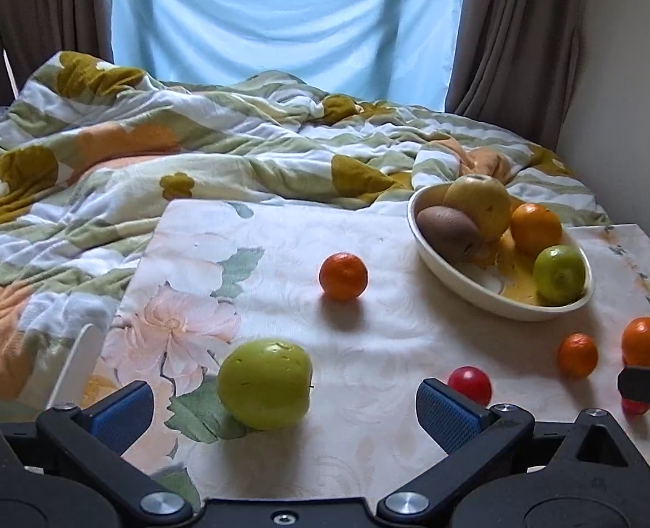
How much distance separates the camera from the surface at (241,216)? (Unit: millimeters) Depth: 398 millimeters.
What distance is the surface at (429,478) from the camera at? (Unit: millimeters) It's roughly 68 millimeters from the lens.
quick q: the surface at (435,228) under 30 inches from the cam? yes
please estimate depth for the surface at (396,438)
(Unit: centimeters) 23.5 centimeters from the camera.
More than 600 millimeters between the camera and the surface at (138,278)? no
